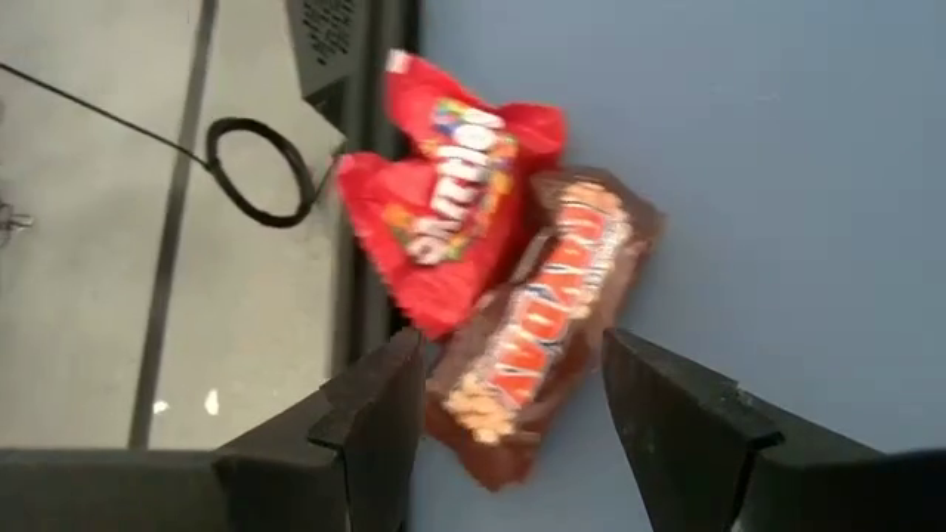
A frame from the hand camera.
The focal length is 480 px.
Q: gripper left of the red candy at <435, 204>? Reply YES or NO.
A: NO
Q: Hey, is the brown candy at <510, 370> at most 2 centimetres away from the gripper's fingertips if you measure in a straight line? Reply YES or NO.
A: YES
